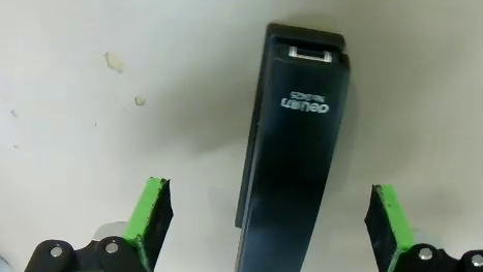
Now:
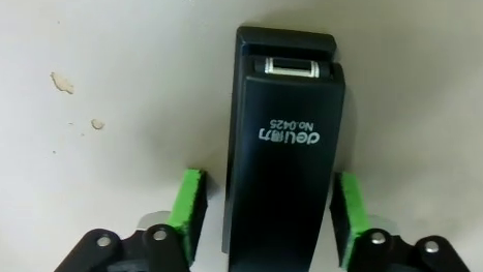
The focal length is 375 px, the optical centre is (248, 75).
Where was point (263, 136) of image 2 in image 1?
[284, 104]
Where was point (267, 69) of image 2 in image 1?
[290, 54]
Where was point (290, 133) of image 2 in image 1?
[305, 103]
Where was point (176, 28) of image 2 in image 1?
[217, 21]
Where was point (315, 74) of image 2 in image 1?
[328, 60]
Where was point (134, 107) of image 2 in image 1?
[175, 86]
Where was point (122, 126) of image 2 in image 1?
[161, 103]
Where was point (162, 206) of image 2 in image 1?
[187, 180]
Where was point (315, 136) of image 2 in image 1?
[325, 107]
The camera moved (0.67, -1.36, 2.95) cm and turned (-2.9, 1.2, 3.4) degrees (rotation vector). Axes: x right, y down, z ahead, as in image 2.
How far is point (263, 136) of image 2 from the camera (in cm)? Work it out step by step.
Match in image 1: (284, 104)
Lens distortion: small
With the camera's turn undone = (284, 104) rotated by (2.9, -1.2, -3.4) degrees = (277, 83)
Disparity in y = 83 - 136 = -53 px
Pixels from centre = 83 - 75 = 8 px
Depth = (focal length * move down - pixels from centre * move ahead) / disparity = (375 * (-1.36) - 8 * 2.95) / (-53) = (-510 - 23.6) / (-53) = -533.6 / (-53) = 10.1 cm
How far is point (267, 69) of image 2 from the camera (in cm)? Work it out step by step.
Match in image 1: (290, 54)
Lens distortion: small
With the camera's turn undone = (290, 54) rotated by (2.9, -1.2, -3.4) degrees = (280, 33)
Disparity in y = 33 - 69 = -36 px
Pixels from centre = 33 - 75 = -42 px
Depth = (focal length * move down - pixels from centre * move ahead) / disparity = (375 * (-1.36) - (-42) * 2.95) / (-36) = (-510 - (-123.9)) / (-36) = -386.1 / (-36) = 10.7 cm
